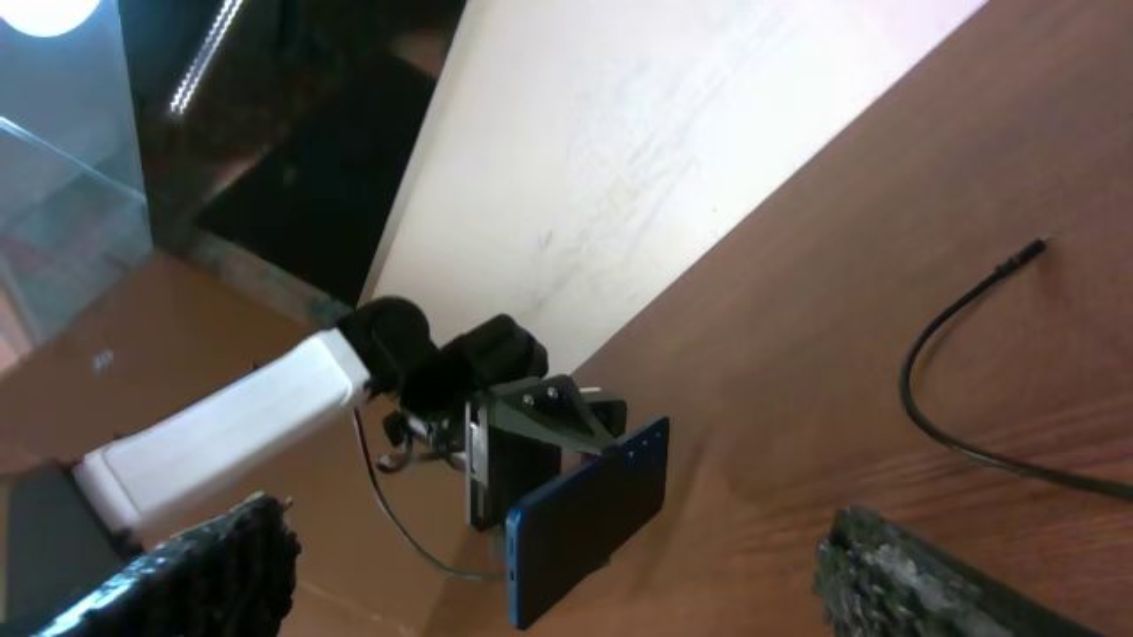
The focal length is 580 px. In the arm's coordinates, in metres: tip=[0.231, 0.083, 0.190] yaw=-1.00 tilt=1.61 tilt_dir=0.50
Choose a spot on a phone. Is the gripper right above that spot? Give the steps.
Phone: at (576, 519)
Spot straight below the gripper: below the image
Error right in the image ≈ -0.126 m
Error up in the image ≈ 0.192 m
Image right, in the arm's axes = (cos(yaw), sin(yaw)) = (cos(-1.00), sin(-1.00)) = (0.540, -0.841)
Image up, in the arm's axes = (-sin(yaw), cos(yaw)) = (0.841, 0.540)
Move = error right · image right + error up · image up = -0.126 · (0.540, -0.841) + 0.192 · (0.841, 0.540) = (0.093, 0.210) m
New position = tip + move = (0.231, 0.083) + (0.093, 0.210) = (0.324, 0.293) m
Length of the move = √(0.093² + 0.210²) = 0.230 m
Lined up (within 0.02 m)? 0.230 ≥ 0.02, so no
